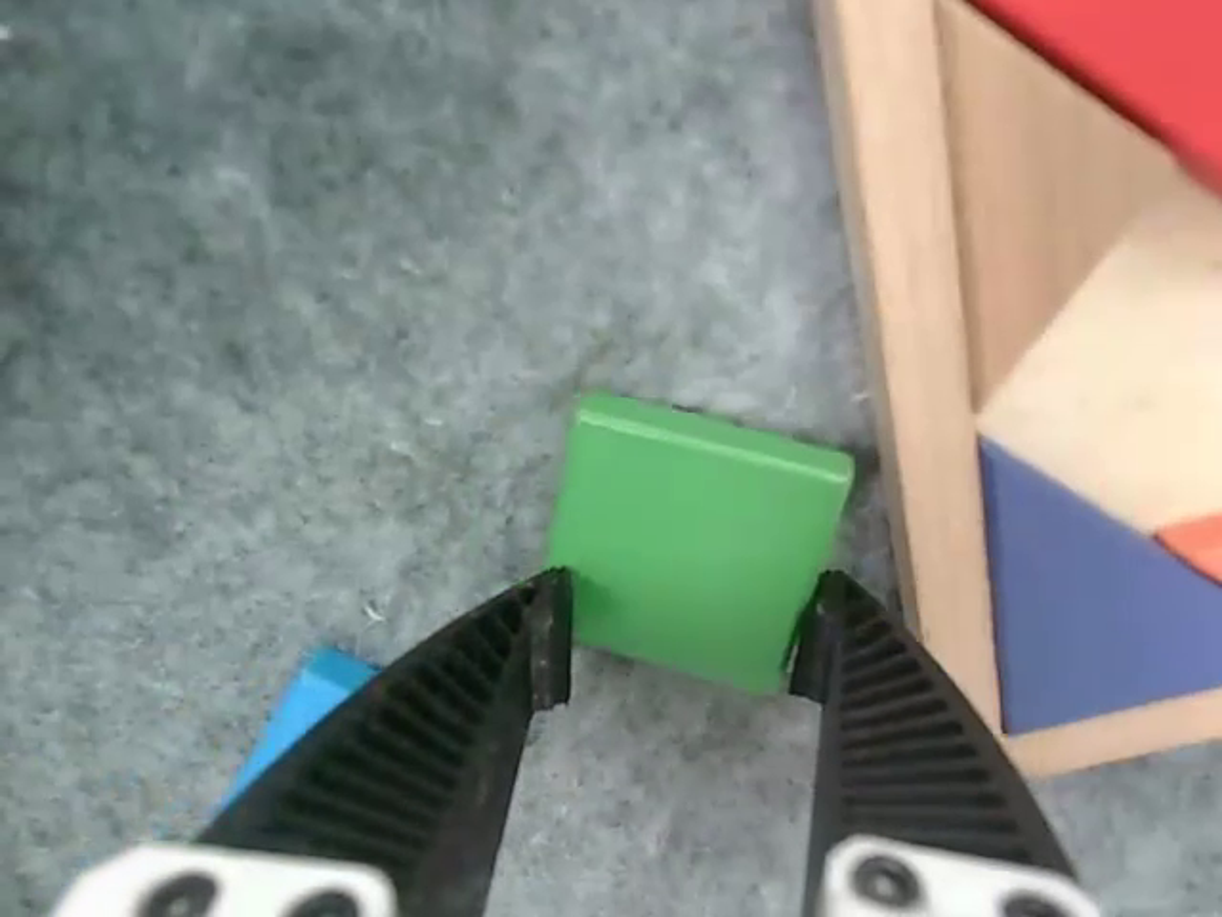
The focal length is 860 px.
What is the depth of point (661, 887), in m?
0.15
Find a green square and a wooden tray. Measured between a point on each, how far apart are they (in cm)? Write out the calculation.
Green square: pixel (695, 526), depth ~ 12.4 cm
Wooden tray: pixel (883, 287), depth ~ 11.1 cm
Difference in the image plane ~ 3.9 cm
Depth difference = 12.4 - 11.1 = 1.3 cm
Distance = sqrt(difference in the image plane**2 + depth difference**2) = sqrt(3.9**2 + 1.3**2) = 4.1 cm
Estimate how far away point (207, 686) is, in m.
0.13
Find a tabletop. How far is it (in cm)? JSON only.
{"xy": [287, 287], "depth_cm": 11.2}
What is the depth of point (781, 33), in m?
0.10
